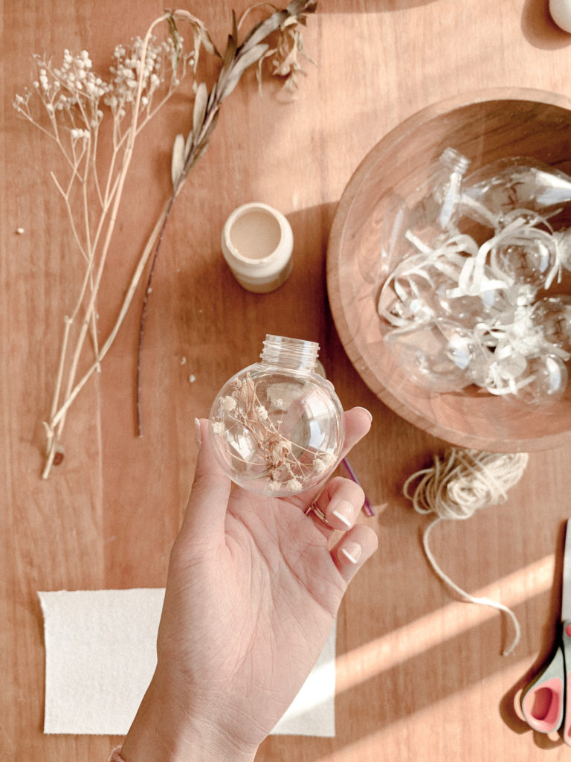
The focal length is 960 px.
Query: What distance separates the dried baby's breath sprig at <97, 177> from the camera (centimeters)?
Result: 77 cm
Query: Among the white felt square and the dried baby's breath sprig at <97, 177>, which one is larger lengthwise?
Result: the dried baby's breath sprig
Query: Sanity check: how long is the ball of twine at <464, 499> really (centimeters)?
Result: 16 cm
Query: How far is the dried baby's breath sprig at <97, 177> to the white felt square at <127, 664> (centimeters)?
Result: 39 cm
